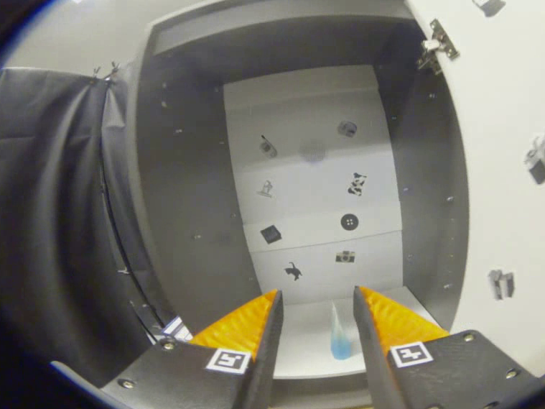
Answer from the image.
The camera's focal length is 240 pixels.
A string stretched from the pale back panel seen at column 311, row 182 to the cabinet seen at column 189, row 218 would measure 27.5 cm.
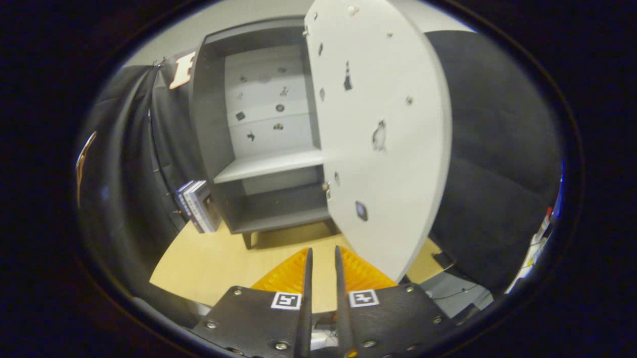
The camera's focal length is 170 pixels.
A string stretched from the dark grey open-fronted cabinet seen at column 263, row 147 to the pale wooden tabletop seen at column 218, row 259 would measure 55.4 cm.
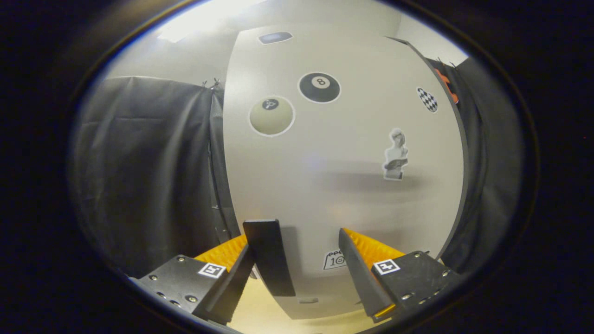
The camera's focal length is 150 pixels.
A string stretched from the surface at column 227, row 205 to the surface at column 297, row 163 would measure 56.7 cm.
